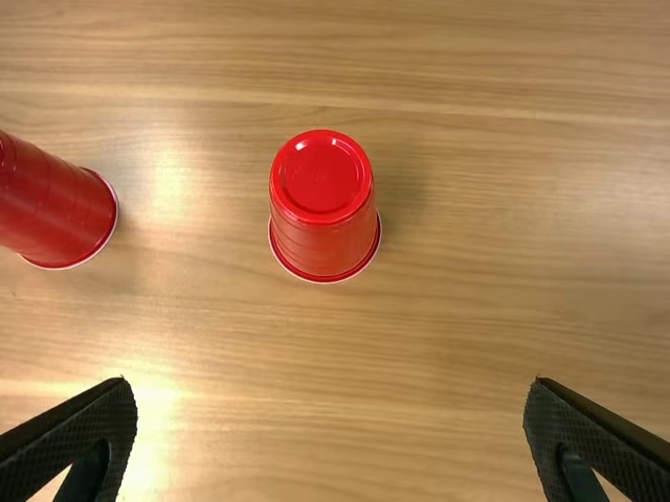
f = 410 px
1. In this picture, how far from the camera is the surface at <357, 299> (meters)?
Maybe 0.341 m.
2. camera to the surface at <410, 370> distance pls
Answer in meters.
Approximately 0.328 m.
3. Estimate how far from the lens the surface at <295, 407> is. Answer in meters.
About 0.322 m from the camera.
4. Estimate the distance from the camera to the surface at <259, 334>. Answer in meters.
Close to 0.335 m.
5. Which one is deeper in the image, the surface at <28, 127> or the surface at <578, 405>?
Looks like the surface at <28, 127>.
